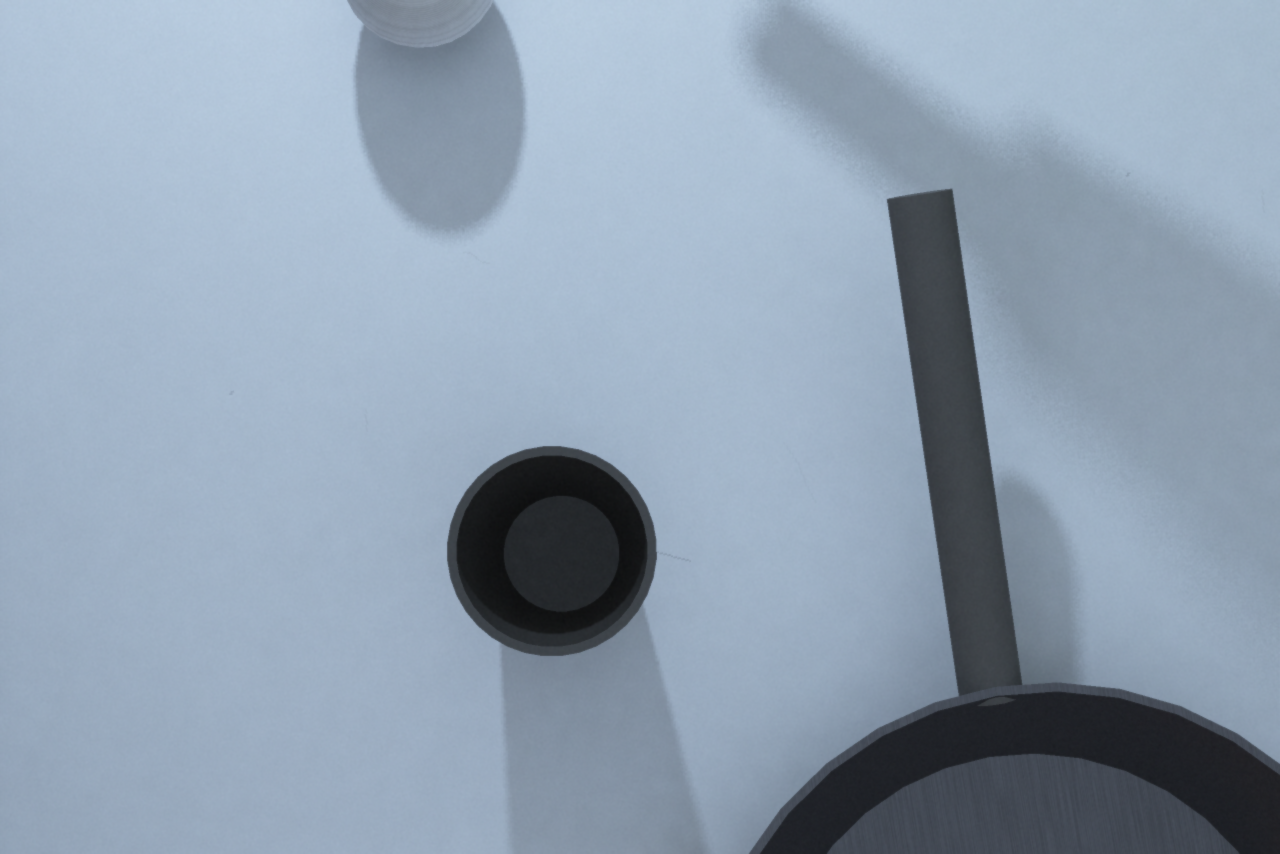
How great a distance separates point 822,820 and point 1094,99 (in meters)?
0.28

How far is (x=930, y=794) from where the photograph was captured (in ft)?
2.48

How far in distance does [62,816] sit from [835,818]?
0.895 feet

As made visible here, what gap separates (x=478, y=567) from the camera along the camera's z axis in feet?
2.35

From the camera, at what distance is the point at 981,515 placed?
0.71 meters

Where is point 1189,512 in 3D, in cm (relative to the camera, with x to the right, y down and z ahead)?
(19.6, 3.1, 76.7)

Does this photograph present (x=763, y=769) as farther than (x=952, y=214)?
Yes

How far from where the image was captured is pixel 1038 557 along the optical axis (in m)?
0.77

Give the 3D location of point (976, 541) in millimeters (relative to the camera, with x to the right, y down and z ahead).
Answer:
(112, 38, 713)

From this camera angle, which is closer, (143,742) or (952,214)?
(952,214)

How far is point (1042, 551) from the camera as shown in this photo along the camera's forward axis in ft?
2.51

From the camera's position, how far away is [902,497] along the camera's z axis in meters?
0.77

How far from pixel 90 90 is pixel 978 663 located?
376 mm

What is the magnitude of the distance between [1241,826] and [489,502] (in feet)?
0.93

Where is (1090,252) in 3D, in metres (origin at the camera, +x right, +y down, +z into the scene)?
(0.162, -0.063, 0.774)

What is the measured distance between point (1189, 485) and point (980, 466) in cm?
10.1

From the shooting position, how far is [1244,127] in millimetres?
777

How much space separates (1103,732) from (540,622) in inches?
7.76

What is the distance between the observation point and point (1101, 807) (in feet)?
2.48

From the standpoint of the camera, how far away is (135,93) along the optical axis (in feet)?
2.56
